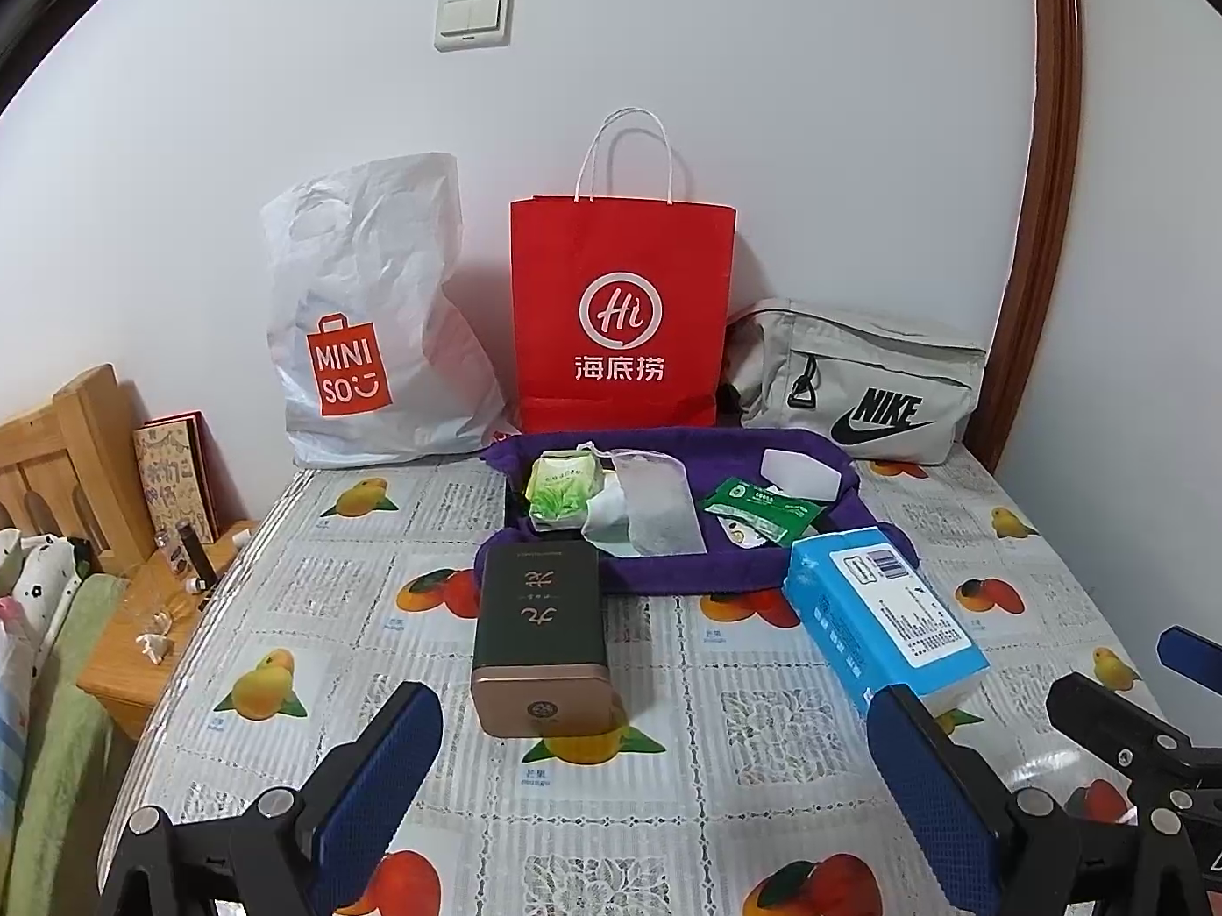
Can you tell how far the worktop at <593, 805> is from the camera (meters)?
Approximately 0.285 meters
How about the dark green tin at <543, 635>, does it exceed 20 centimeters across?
Nope
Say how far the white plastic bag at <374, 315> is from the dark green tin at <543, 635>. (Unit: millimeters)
Approximately 342 millimeters
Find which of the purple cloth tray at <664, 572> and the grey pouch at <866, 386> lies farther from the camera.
The grey pouch
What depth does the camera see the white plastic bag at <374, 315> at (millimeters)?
Approximately 416 millimeters
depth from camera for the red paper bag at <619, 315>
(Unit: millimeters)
Approximately 527 millimeters
